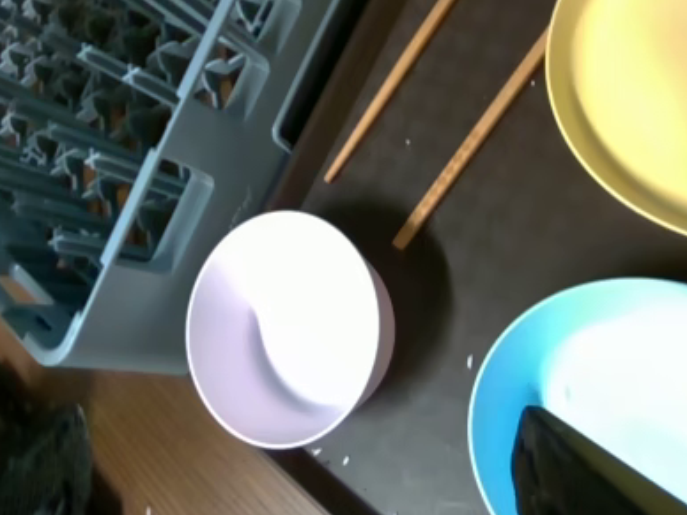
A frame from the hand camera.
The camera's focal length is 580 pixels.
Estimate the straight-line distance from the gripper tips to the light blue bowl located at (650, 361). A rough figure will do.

Approximately 8 in.

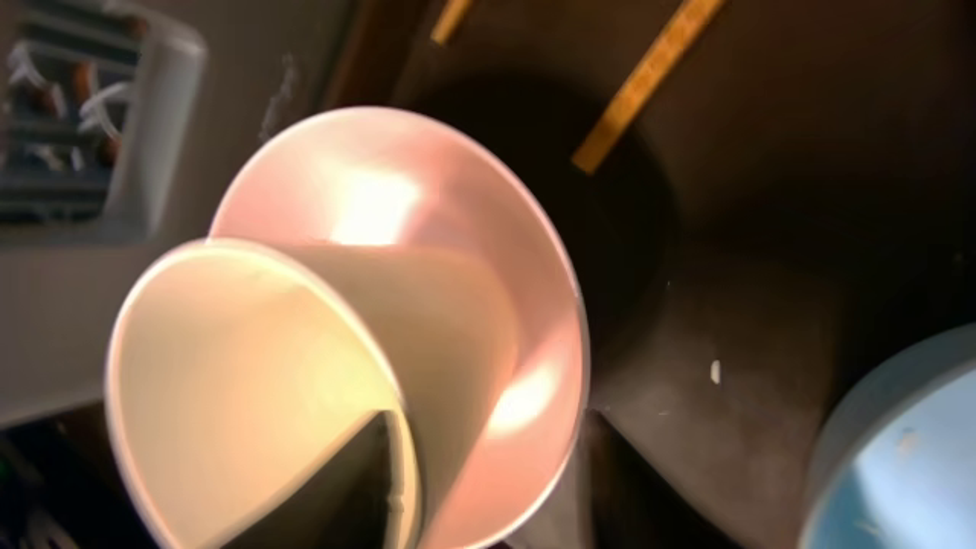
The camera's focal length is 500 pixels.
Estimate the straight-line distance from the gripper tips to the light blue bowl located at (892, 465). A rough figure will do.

Approximately 4 in.

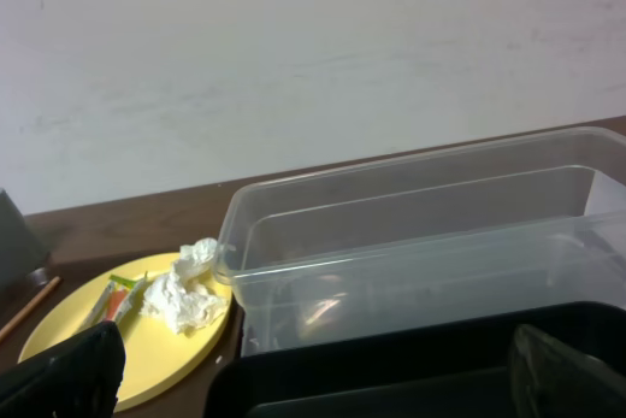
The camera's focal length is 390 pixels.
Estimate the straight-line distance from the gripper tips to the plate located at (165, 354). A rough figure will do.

Approximately 11 in.

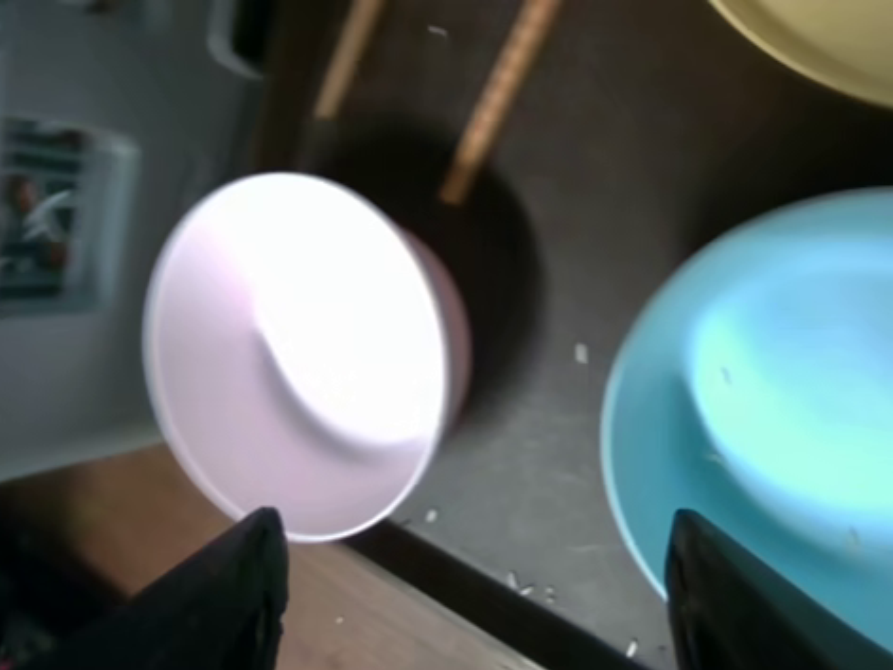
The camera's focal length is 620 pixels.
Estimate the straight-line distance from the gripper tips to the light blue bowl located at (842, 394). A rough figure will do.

Approximately 5 in.

